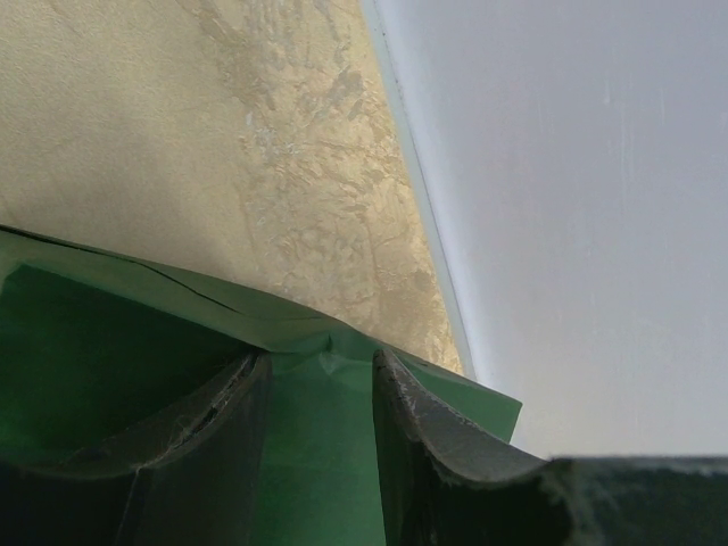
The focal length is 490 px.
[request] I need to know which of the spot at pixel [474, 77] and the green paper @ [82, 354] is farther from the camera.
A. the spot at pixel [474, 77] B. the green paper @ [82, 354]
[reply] A
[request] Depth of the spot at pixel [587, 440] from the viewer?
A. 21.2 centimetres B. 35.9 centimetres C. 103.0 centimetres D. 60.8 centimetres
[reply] B
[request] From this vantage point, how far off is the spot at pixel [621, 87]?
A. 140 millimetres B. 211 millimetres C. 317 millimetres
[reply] B
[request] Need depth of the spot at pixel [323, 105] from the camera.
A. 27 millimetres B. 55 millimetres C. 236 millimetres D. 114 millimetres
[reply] C
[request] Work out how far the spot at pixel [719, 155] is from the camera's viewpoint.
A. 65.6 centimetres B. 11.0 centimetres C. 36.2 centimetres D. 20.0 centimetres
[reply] D
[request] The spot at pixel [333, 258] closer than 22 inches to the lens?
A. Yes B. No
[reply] A
